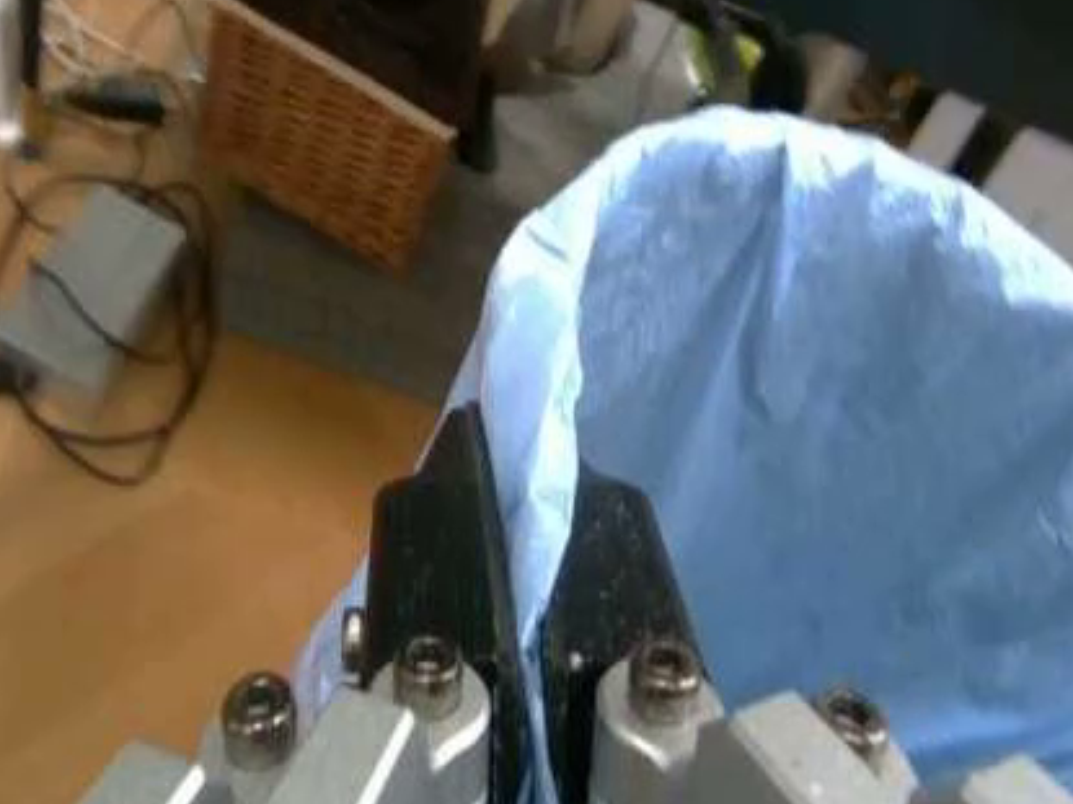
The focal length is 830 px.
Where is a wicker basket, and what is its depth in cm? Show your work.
Position in the image: (306, 130)
Edge pixels: (266, 198), (346, 65)
Apparent size = √((346 - 266)² + (198 - 65)²) = 155 px
Actual size ≈ 17.1 cm
Distance from the camera = focal length × actual size / apparent size = 830 × 17.1 / 155 = 91.6 cm
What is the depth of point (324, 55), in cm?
91.3
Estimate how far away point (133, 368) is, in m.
1.005
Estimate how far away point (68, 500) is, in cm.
89.6
